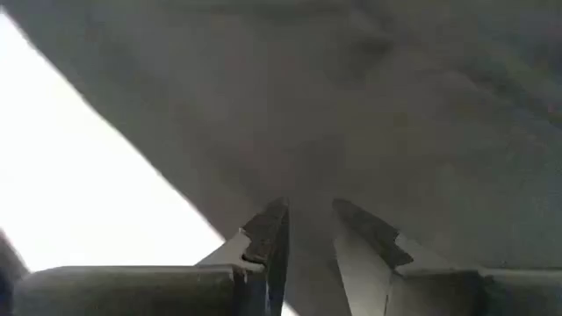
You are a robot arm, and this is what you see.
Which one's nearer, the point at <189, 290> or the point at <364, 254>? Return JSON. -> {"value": "point at <189, 290>"}
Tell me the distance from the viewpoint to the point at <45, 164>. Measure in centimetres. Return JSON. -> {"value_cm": 17.0}
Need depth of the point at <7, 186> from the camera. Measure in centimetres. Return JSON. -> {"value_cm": 17.4}
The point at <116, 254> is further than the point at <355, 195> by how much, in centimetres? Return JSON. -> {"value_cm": 3.5}
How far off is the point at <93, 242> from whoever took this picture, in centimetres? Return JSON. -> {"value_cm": 17.0}
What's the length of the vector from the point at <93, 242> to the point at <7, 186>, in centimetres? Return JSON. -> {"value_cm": 6.6}
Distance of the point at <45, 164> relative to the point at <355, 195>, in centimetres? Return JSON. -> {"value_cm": 18.2}
